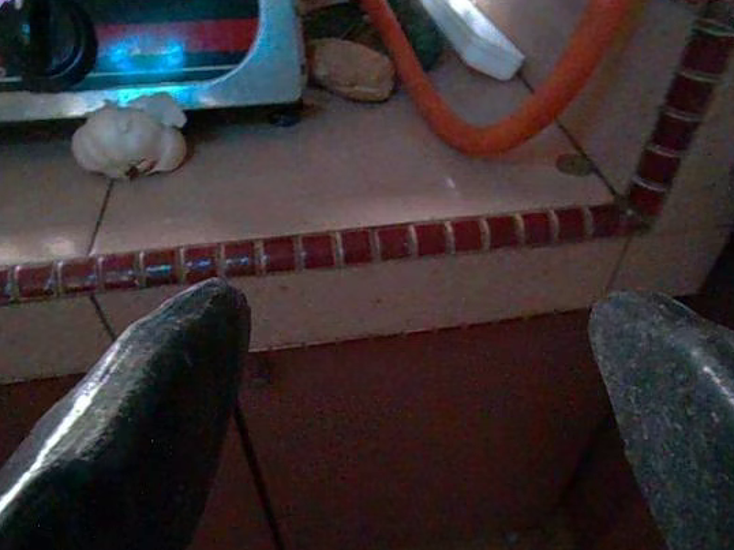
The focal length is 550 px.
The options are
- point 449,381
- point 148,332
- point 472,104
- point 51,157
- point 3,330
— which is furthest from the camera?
point 449,381

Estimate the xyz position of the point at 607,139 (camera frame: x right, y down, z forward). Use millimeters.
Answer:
(136, -76, 311)

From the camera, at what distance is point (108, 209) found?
11.57 inches

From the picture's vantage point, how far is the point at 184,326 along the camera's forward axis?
7.7cm

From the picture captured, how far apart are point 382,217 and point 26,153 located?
21.6cm

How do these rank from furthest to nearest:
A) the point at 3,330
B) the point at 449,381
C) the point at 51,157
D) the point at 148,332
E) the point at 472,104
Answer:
the point at 449,381, the point at 472,104, the point at 51,157, the point at 3,330, the point at 148,332

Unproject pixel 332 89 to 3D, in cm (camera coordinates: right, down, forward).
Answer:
(-2.4, -12.7, 38.1)

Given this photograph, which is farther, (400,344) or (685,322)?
(400,344)

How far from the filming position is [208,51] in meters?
0.324

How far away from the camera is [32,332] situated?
11.20 inches

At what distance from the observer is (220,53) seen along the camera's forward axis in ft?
1.069

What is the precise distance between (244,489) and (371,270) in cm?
36.6

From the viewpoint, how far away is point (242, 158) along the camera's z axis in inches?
12.97

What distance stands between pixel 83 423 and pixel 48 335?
0.265 metres

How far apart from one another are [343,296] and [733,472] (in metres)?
0.251

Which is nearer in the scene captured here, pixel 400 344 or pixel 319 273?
pixel 319 273

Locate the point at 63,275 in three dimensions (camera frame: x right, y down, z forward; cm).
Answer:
(-14.6, 0.0, 27.0)

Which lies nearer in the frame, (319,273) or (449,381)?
(319,273)

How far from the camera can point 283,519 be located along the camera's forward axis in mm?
629

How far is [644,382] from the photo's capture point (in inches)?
3.23

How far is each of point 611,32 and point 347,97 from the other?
0.594 feet

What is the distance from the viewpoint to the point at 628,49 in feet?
0.916

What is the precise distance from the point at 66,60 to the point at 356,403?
311mm
